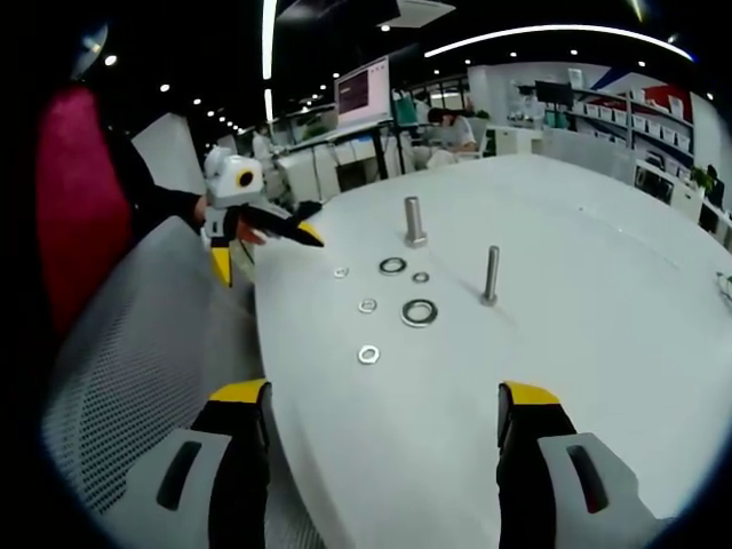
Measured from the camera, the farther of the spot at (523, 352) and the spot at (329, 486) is the spot at (523, 352).
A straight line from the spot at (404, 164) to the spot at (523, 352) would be 206.7 cm long.
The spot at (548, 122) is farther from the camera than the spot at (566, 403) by 238.7 cm.
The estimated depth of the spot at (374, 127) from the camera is 66.1 cm.
